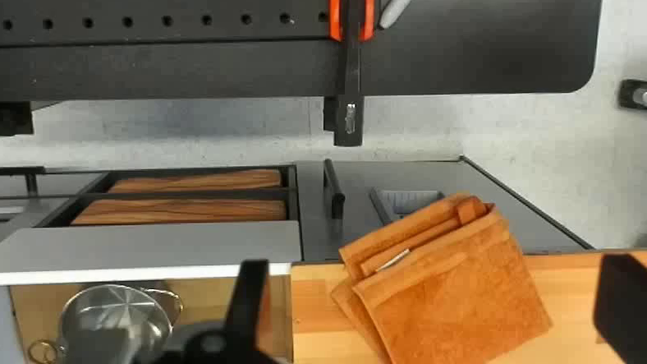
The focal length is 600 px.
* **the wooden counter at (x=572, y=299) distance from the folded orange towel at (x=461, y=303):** 0.130 m
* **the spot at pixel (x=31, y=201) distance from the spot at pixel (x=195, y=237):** 0.355 m
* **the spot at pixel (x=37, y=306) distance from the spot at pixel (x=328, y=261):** 0.349 m
